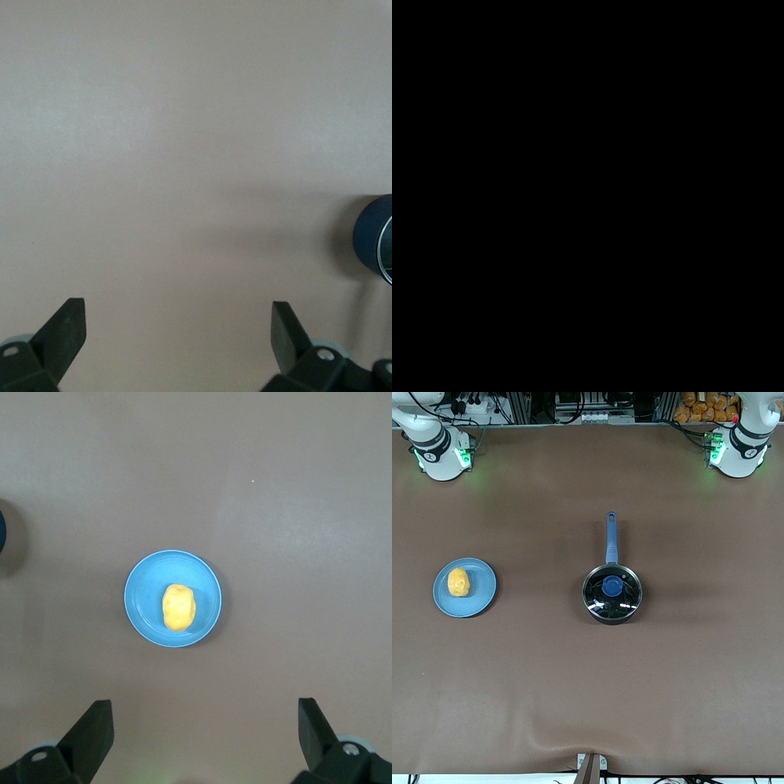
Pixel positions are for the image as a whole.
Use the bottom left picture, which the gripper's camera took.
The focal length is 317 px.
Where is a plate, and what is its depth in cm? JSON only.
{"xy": [144, 604], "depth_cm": 65.7}
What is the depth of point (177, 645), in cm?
64.8
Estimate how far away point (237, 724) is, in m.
0.69
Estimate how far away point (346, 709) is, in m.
0.67
